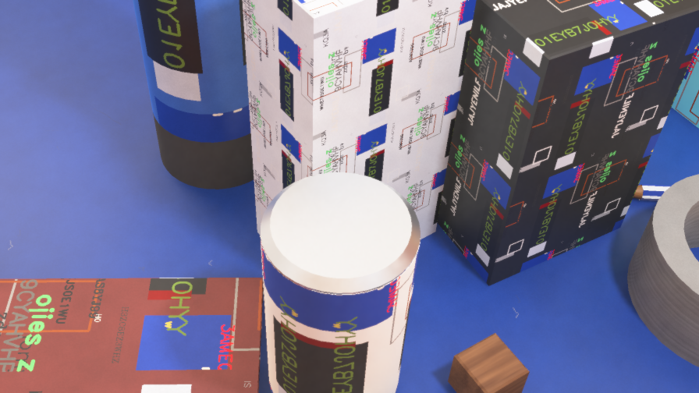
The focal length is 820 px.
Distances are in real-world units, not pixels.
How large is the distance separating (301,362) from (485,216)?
0.143 meters

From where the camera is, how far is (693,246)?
19.41 inches

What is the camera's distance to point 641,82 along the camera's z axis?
40.0cm

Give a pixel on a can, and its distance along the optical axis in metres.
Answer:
(338, 284), 0.314 metres

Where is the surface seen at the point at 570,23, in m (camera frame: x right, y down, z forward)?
(0.100, -0.079, 0.369)

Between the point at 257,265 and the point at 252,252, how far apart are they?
1.0 cm

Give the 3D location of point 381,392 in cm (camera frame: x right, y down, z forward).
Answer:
(1.5, 9.2, 38.4)

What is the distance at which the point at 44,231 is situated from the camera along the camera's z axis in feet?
1.584

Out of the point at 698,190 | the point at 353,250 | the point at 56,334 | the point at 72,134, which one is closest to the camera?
the point at 353,250

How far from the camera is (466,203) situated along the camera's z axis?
458mm

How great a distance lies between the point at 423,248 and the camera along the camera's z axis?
485 mm

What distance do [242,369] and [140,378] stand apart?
0.051m

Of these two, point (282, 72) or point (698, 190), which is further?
point (698, 190)

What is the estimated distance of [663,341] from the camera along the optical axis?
0.444m

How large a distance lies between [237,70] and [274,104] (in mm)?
73

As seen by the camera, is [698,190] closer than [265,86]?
No

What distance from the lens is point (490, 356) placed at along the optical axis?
404 millimetres

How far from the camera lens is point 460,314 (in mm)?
453
